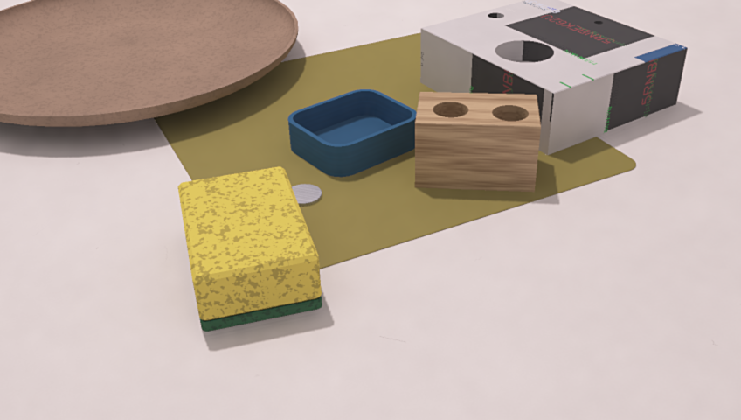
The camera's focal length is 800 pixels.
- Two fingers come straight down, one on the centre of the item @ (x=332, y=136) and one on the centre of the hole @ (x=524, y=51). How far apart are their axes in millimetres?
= 123
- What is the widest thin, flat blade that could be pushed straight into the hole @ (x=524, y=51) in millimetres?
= 39
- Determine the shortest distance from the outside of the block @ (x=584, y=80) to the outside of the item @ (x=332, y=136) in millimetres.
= 55
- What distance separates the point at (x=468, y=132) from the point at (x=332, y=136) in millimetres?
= 109
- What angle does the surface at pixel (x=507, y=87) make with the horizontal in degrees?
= 90
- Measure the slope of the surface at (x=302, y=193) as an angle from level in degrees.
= 0
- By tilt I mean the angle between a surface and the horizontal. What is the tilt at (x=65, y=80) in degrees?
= 0
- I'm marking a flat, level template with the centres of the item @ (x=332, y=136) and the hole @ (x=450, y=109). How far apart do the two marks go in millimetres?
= 70
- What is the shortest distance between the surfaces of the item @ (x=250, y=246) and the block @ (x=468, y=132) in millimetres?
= 77
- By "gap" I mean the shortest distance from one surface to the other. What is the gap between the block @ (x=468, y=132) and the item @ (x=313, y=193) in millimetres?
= 55
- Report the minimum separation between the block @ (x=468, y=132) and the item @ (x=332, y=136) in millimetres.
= 6
